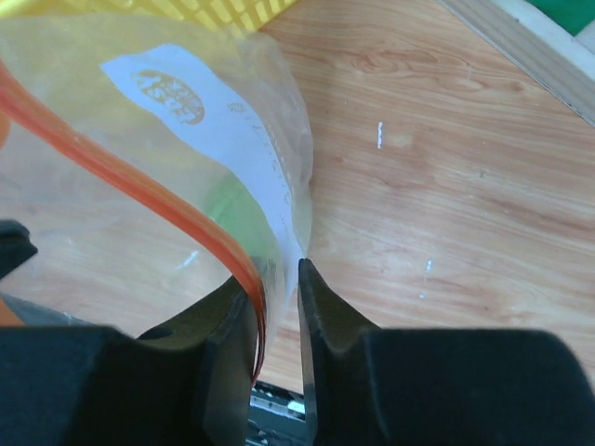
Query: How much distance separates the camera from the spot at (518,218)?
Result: The depth is 0.352 meters.
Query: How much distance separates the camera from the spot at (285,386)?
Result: The depth is 0.404 meters.
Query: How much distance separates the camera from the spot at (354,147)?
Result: The depth is 0.369 meters.
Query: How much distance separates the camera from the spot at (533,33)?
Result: The depth is 0.292 meters.
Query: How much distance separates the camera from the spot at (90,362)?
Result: The depth is 0.033 meters.
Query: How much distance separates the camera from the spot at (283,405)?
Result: The depth is 0.407 meters.
